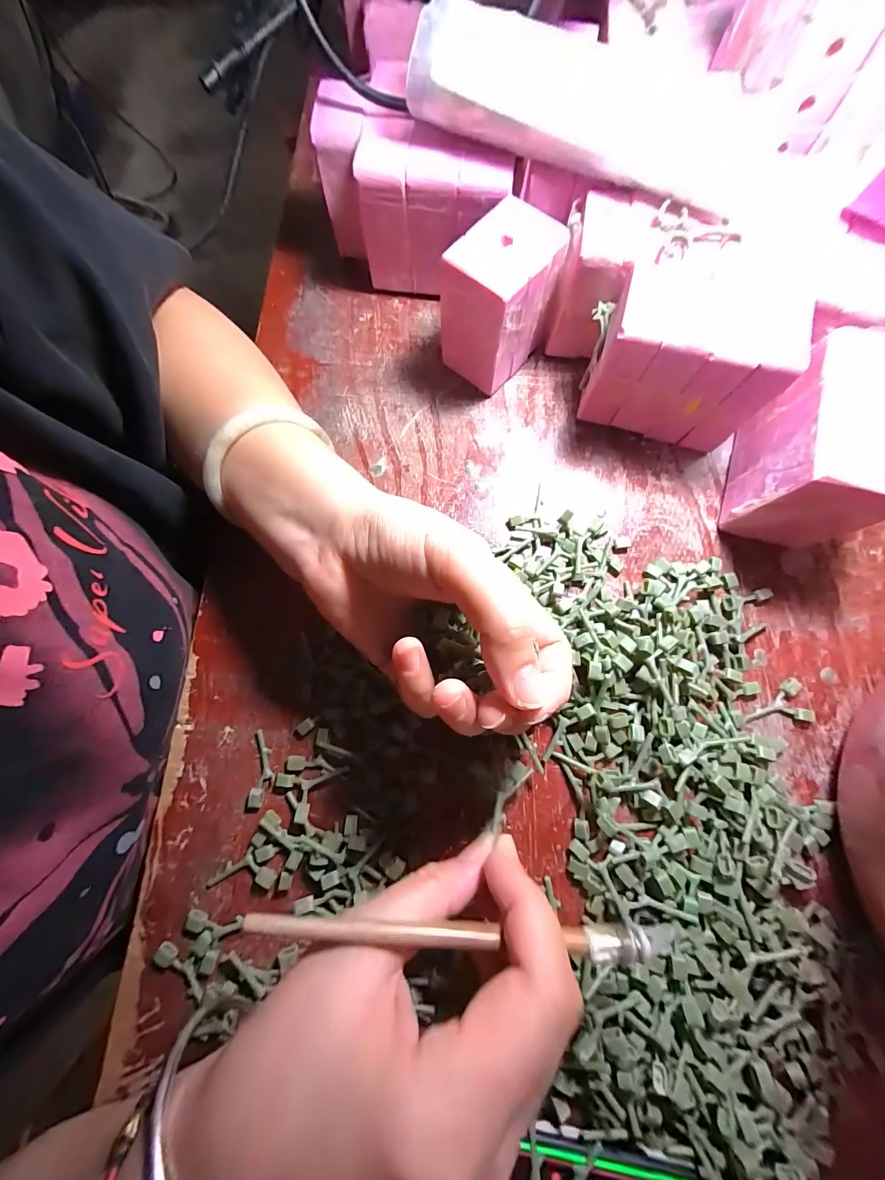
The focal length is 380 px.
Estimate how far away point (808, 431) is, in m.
0.183
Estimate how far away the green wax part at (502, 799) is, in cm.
18.2
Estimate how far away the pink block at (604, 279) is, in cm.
23.2
